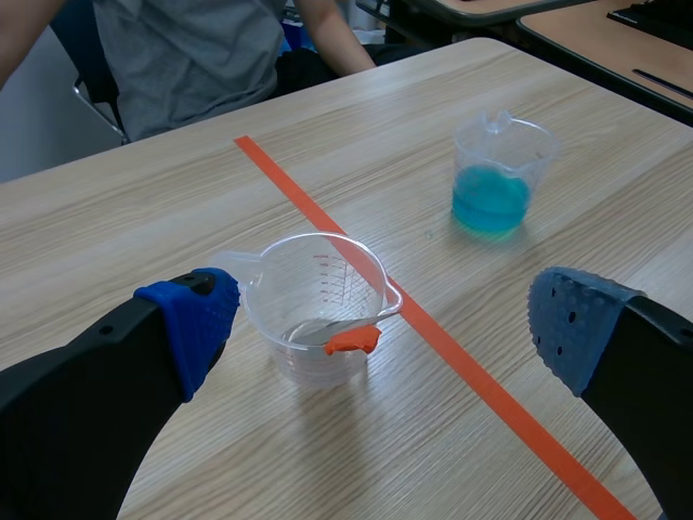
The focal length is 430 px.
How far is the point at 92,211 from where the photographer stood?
0.433 meters

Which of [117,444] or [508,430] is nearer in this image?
[117,444]

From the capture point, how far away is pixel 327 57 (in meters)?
0.909

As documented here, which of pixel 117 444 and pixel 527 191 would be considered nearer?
pixel 117 444

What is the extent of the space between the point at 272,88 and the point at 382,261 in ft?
2.094

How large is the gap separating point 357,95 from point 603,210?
357mm

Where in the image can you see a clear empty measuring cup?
(318, 307)

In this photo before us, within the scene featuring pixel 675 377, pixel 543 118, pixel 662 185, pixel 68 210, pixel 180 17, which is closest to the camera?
pixel 675 377

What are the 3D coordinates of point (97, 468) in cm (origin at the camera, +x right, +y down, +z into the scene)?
(-4.5, 3.6, 7.5)

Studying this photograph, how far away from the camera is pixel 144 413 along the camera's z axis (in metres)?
0.086

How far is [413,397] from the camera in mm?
318

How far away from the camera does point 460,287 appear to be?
0.388 m

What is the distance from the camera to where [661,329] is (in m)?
0.076

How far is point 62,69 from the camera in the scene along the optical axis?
0.852 m

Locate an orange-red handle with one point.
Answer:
(343, 337)

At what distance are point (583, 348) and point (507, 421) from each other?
0.791 feet

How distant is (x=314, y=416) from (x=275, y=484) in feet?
0.168

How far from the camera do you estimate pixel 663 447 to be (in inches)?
3.11

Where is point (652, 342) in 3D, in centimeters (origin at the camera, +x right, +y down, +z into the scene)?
(5.6, 1.4, 7.8)
